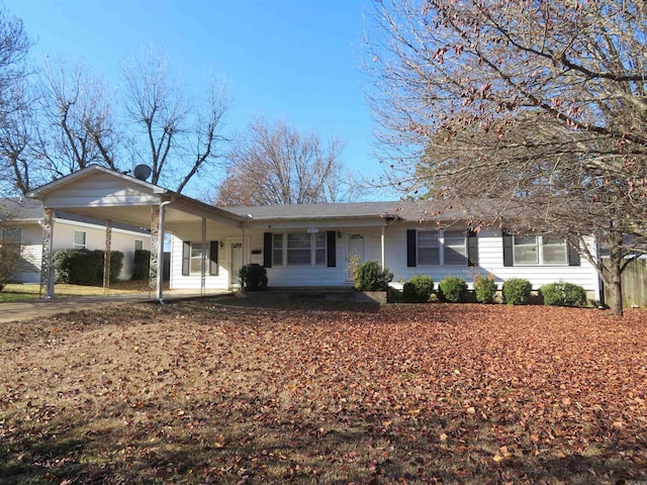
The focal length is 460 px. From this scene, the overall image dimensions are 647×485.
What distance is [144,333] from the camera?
7785 mm

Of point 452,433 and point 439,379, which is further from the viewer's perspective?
point 439,379

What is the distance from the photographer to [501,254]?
15336 mm

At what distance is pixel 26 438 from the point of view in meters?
3.62

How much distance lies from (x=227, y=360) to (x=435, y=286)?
10637mm

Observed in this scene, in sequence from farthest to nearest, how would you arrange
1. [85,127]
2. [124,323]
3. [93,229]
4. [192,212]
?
[85,127], [93,229], [192,212], [124,323]

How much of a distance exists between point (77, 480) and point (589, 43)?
6720mm

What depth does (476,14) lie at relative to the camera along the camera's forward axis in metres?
4.57

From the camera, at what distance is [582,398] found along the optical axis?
4.85m

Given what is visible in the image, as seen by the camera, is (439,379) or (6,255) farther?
(6,255)

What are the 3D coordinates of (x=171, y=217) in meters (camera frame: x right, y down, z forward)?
(-5.19, -0.84, 15.55)

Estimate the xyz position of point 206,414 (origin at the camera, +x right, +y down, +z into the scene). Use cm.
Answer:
(-108, 159, 421)

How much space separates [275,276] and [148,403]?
12.5 meters

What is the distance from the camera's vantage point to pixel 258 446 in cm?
355

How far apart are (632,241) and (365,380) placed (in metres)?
7.67

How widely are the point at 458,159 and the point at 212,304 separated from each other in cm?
803

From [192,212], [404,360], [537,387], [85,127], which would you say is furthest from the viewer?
[85,127]

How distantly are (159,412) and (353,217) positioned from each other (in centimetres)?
1161

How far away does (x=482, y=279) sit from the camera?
1459 centimetres

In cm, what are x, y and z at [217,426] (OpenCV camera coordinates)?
(-91, 159, 392)

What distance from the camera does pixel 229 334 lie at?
795 centimetres

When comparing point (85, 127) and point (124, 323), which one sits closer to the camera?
point (124, 323)

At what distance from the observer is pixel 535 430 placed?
395 centimetres
